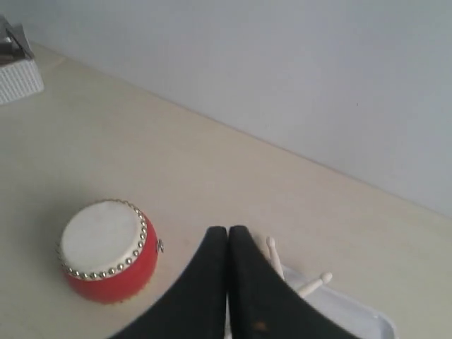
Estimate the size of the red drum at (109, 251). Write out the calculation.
Physical size ≈ 14.0 cm
Opposite edges: (85, 208), (133, 294)
Size in the image = √((133 − 85)² + (294 − 208)²) = 98 px
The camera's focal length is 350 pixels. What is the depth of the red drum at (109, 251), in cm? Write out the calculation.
Depth = focal length × physical size / size in the image = 350 × 14.0 / 98 = 50.0 cm
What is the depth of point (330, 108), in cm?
57.3
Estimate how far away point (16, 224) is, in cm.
61.7
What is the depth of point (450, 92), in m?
0.449
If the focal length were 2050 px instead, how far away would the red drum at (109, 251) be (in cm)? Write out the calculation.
Depth = focal length × physical size / size in the image = 2050 × 14.0 / 98 = 292.9 cm
